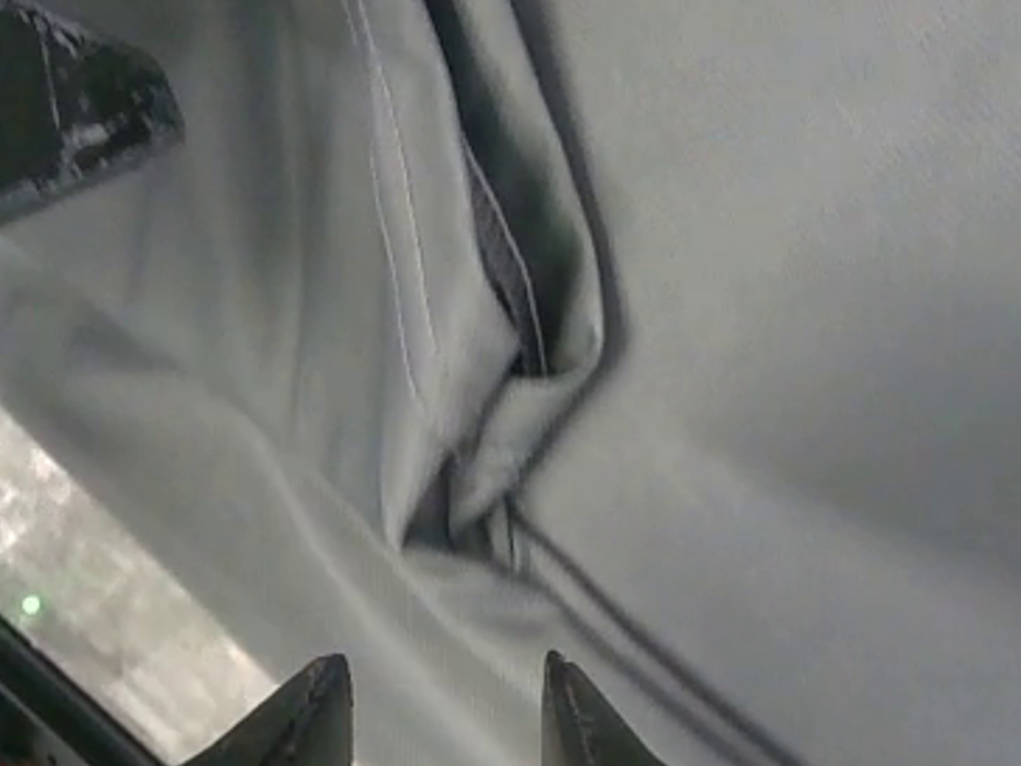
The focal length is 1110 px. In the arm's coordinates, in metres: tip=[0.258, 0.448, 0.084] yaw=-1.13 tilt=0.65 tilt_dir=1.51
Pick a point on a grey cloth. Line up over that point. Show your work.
Grey cloth: pixel (924, 206)
Where the gripper would land: (653, 485)
Offset right in the picture ≈ 0.036 m
Offset up in the picture ≈ 0.055 m
Picture right, in the arm's axes = (cos(yaw), sin(yaw)) = (cos(-1.13), sin(-1.13)) = (0.427, -0.904)
Picture up, in the arm's axes = (-sin(yaw), cos(yaw)) = (0.904, 0.427)
Move = offset right * picture right + offset up * picture up = 0.036 * (0.427, -0.904) + 0.055 * (0.904, 0.427) = (0.065, -0.009) m
New position = tip + move = (0.258, 0.448) + (0.065, -0.009) = (0.323, 0.439) m
Length of the move = sqrt(0.065^2 + (-0.009)^2) = 0.066 m
Lined up before the move (within 0.02 m)? 0.066 >= 0.02, so no
